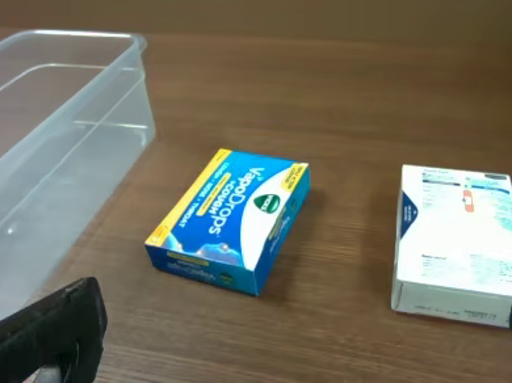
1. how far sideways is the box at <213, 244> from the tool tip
7.1 cm left.
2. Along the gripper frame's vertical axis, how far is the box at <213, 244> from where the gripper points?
10.5 cm down.
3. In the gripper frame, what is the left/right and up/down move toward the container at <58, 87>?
25.9 cm left / 4.9 cm down.
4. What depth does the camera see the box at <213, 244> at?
28.1 cm.
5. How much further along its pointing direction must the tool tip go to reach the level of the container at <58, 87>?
32.8 cm.
